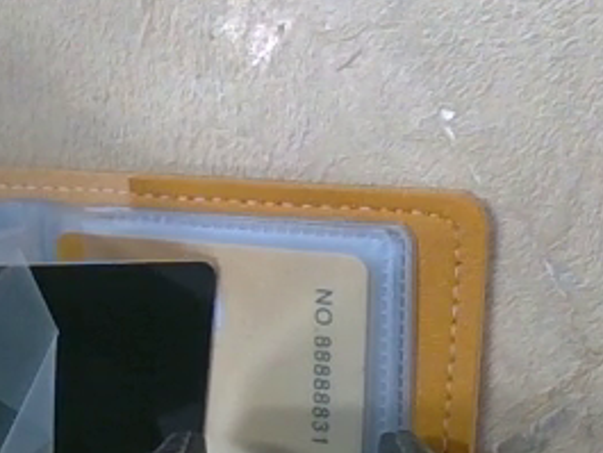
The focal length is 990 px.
Estimate how far pixel (424, 112) lies from pixel (130, 117) in the physical scene. No need to be exact.

2 inches

From where this photo was taken, how far away is pixel (326, 315)? No need to be exact.

6 inches

Let me know the depth of pixel (424, 112). No need to be exact.

6 inches

the depth at pixel (130, 117)? No need to be exact.

6 inches

From where this photo was taken, how far away is pixel (301, 340)? No need to be exact.

6 inches

Say the depth of pixel (570, 83). No need to be exact.

5 inches

Does pixel (376, 105) fall at a range of less than 4.5 inches from the camera?

no

